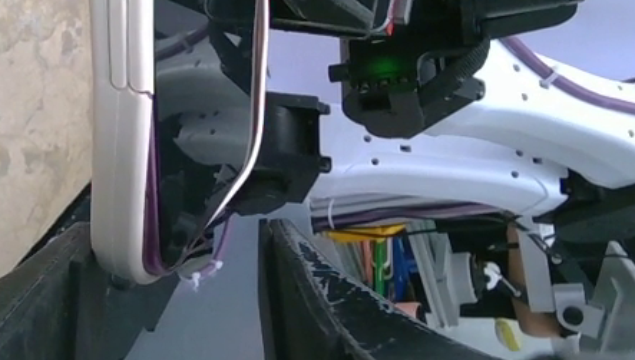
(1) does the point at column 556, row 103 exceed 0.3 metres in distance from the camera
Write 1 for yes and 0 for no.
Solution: 1
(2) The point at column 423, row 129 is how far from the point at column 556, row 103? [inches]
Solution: 4 inches.
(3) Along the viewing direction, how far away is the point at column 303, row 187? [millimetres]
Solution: 464 millimetres.
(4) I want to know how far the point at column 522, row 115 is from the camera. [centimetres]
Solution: 39 centimetres.
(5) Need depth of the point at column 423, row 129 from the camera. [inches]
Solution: 14 inches.
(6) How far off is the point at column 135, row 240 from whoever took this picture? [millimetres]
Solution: 116 millimetres.
